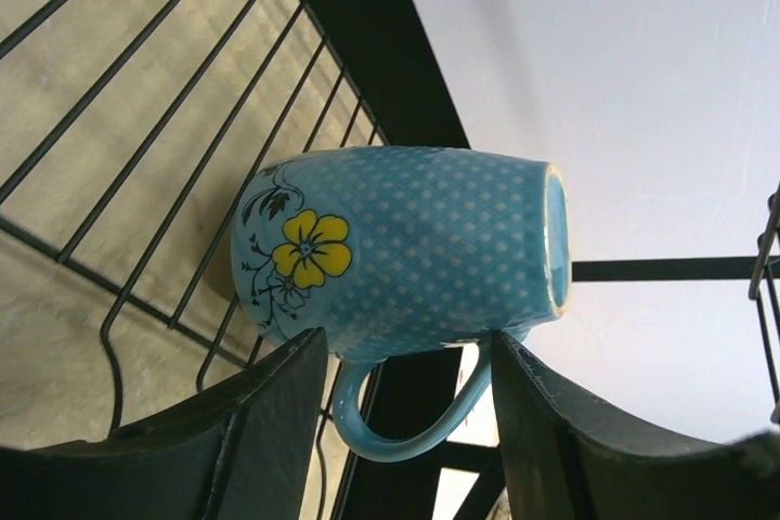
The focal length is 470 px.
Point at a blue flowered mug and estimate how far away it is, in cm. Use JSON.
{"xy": [399, 249], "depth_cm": 13.9}
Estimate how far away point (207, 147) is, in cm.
18.0
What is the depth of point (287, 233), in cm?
14.8
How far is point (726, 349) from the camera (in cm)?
55.5
